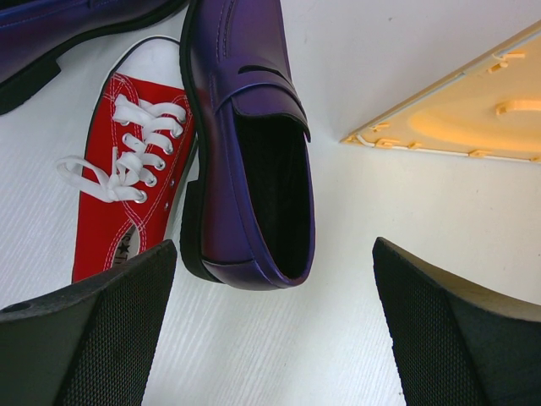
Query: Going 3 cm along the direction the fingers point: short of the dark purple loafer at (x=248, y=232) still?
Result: yes
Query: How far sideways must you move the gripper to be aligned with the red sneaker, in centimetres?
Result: left 10.5 cm
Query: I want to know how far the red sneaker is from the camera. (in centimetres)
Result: approx. 26.0 cm
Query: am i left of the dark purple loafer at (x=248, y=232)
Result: no
